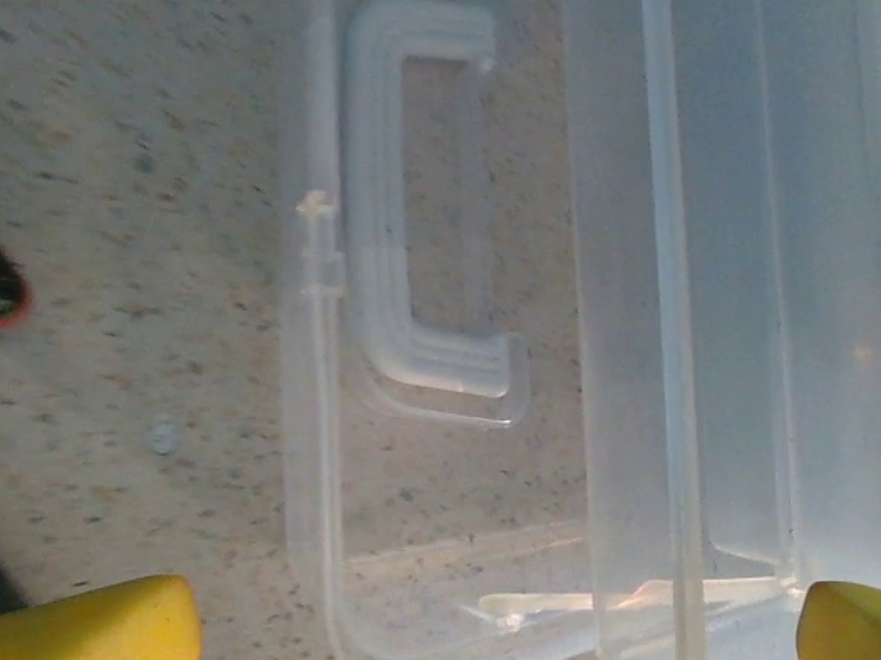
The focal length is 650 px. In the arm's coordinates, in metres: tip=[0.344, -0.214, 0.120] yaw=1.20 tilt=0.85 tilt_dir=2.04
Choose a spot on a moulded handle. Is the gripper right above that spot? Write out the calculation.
Moulded handle: pixel (382, 226)
Going straight down, the gripper lands at: (263, 536)
Error right in the picture: about 0.032 m
Error up in the picture: about 0.094 m
Picture right, in the arm's axes = (cos(yaw), sin(yaw)) = (cos(1.20), sin(1.20)) = (0.362, 0.932)
Picture up, in the arm's axes = (-sin(yaw), cos(yaw)) = (-0.932, 0.362)
Move = error right * picture right + error up * picture up = 0.032 * (0.362, 0.932) + 0.094 * (-0.932, 0.362) = (-0.076, 0.064) m
New position = tip + move = (0.344, -0.214) + (-0.076, 0.064) = (0.268, -0.150) m
Length of the move = sqrt((-0.076)^2 + 0.064^2) = 0.099 m
Lined up (within 0.02 m)? 0.099 >= 0.02, so no
